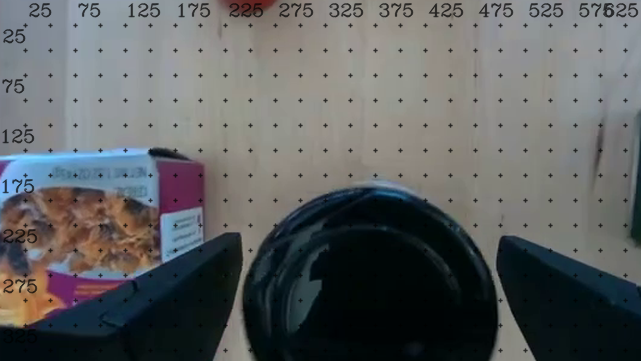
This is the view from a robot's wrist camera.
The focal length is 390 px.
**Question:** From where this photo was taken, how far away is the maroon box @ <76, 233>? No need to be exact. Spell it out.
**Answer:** Fourteen centimetres.

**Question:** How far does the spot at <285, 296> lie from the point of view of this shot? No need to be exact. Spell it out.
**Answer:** Seven centimetres.

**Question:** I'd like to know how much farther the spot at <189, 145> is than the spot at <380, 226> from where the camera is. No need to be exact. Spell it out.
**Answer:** Eleven centimetres.

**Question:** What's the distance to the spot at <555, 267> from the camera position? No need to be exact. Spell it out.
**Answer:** Eight centimetres.

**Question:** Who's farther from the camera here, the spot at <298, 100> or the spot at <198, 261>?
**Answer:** The spot at <298, 100>.

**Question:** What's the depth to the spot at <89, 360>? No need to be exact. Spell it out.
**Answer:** Five centimetres.

